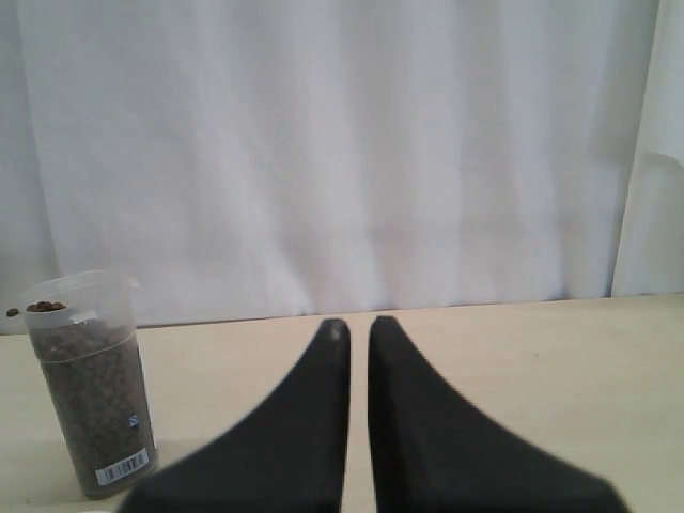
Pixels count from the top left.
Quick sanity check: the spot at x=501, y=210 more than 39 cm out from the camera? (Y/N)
Y
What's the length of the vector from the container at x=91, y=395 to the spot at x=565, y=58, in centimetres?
Approximately 60.7 cm
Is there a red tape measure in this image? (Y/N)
N
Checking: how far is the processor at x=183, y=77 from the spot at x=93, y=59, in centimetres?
No processor in this image
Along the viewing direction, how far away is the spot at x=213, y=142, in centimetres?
Approximately 64.9 cm
